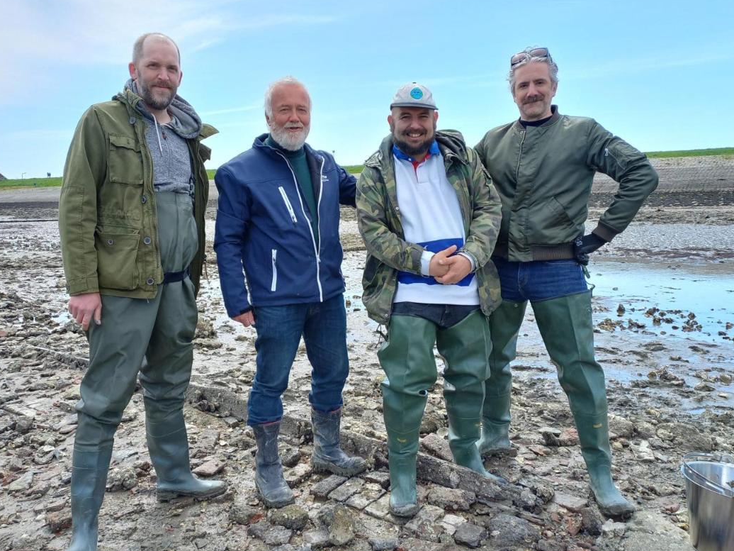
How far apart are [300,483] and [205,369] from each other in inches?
108

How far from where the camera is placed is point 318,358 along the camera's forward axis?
400cm

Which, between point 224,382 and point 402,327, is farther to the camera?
point 224,382

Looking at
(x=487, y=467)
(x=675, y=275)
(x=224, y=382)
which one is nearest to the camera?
(x=487, y=467)

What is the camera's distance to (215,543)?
3410mm

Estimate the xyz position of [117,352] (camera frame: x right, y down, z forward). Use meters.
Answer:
(-1.35, 0.41, 3.26)

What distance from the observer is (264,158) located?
12.4ft

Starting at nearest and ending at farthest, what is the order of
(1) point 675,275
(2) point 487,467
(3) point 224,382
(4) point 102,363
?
(4) point 102,363 → (2) point 487,467 → (3) point 224,382 → (1) point 675,275

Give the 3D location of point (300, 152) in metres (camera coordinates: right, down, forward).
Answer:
(-0.43, -0.80, 3.90)

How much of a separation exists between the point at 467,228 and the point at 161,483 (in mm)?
2519

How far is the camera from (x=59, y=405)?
211 inches

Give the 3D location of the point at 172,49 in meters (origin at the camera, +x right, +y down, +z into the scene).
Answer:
(-1.11, -1.29, 3.42)

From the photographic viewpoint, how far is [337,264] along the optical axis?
390 centimetres

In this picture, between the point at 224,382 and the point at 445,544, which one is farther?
the point at 224,382

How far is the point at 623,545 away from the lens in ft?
10.6

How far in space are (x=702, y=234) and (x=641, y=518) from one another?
15542mm

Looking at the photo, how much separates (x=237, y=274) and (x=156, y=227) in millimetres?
585

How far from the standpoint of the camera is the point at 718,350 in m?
6.85

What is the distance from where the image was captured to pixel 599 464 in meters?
3.83

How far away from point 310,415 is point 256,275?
167 cm

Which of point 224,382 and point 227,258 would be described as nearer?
point 227,258

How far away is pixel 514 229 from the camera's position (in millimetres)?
3895

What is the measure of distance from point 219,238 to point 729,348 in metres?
5.98
